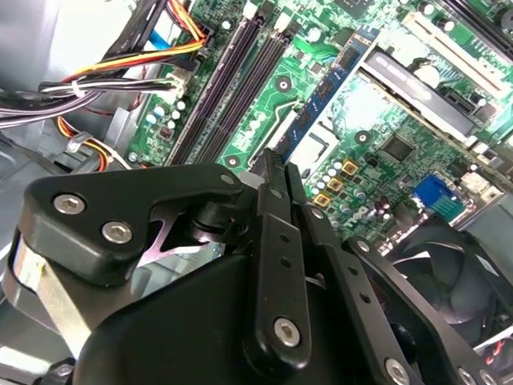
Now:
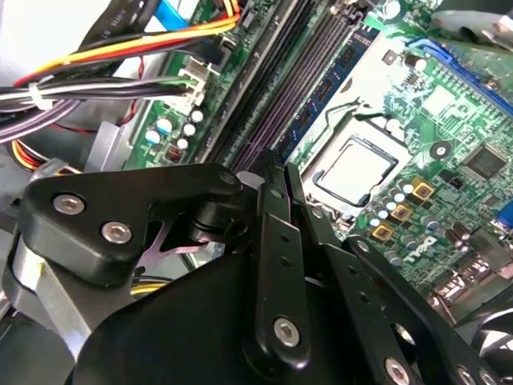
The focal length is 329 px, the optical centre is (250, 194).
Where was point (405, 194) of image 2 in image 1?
[337, 170]
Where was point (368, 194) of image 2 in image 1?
[309, 169]
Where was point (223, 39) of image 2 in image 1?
[198, 53]
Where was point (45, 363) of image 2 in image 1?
hidden
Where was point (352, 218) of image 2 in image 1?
hidden
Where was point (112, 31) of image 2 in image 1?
[121, 50]
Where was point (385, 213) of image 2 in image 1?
[322, 184]
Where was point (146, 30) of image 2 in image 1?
[144, 49]
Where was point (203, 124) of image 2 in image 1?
[187, 111]
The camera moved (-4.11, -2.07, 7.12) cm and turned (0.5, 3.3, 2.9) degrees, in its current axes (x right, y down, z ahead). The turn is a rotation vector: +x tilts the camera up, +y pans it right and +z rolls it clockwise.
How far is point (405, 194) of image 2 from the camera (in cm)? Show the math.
Match in image 1: (337, 170)
Lens distortion: small
With the camera's turn undone = (337, 170) rotated by (-0.5, -3.3, -2.9) degrees = (316, 169)
Shift in x = 316 - 405 = -89 px
Pixels from centre = 316 - 250 = 66 px
Depth = (focal length * move right - pixels from centre * move ahead) / shift = (329 * (-4.11) - 66 * 7.12) / (-89) = (-1352.19 - 469.92) / (-89) = -1822.11 / (-89) = 20.5 cm
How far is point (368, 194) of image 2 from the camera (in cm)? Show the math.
Match in image 1: (309, 169)
Lens distortion: small
With the camera's turn undone = (309, 169) rotated by (-0.5, -3.3, -2.9) degrees = (288, 170)
Shift in x = 288 - 368 = -80 px
Pixels from centre = 288 - 250 = 38 px
Depth = (focal length * move right - pixels from centre * move ahead) / shift = (329 * (-4.11) - 38 * 7.12) / (-80) = (-1352.19 - 270.56) / (-80) = -1622.75 / (-80) = 20.3 cm
